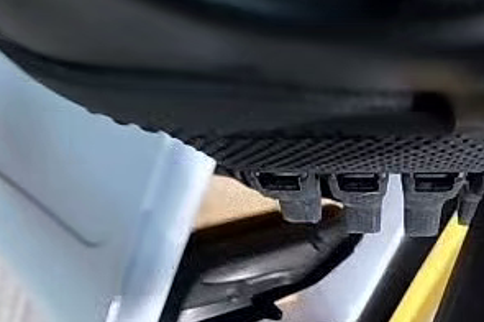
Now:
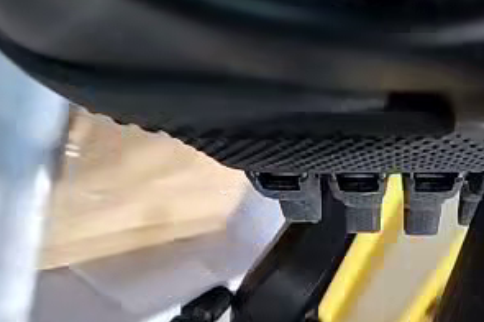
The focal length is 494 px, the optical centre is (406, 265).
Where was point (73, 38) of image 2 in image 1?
on the gripper
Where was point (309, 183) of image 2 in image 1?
on the gripper
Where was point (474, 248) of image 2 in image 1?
on the gripper
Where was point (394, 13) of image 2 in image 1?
on the gripper
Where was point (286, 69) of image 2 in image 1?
on the gripper
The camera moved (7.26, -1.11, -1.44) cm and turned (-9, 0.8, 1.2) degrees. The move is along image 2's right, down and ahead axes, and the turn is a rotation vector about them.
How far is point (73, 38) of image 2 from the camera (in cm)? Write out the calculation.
Match in image 1: it moves with the camera, so can't triangulate
Depth by eye ≈ 5.5 cm
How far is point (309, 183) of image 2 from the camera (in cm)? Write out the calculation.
Match in image 1: it moves with the camera, so can't triangulate
Depth by eye ≈ 14.1 cm
